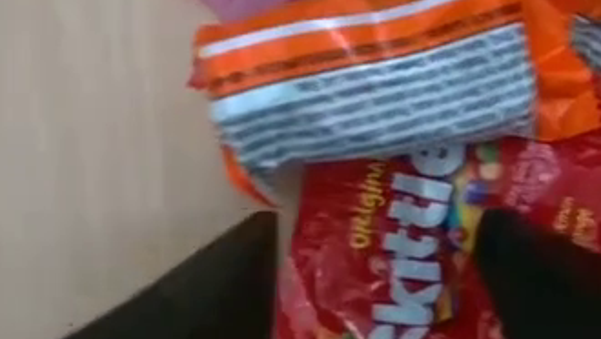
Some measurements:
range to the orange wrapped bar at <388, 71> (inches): 3.0
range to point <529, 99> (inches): 3.1
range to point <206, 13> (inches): 4.0
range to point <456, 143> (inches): 3.2
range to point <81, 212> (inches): 4.1
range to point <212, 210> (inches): 4.1
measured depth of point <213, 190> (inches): 4.1
